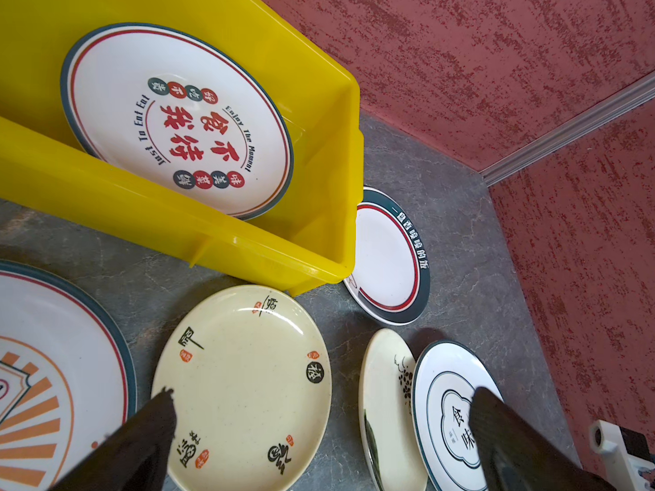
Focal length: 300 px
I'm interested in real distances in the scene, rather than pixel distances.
point [397, 81] / point [618, 290] distance: 58.1 cm.
larger camera distance point [382, 251] or point [69, 405]: Point [382, 251].
point [37, 216] depth estimate: 21.2 cm.
closer one (point [216, 47], point [618, 290]): Point [216, 47].
point [397, 81] camera depth: 51.7 cm.
depth of point [23, 275]: 18.5 cm.
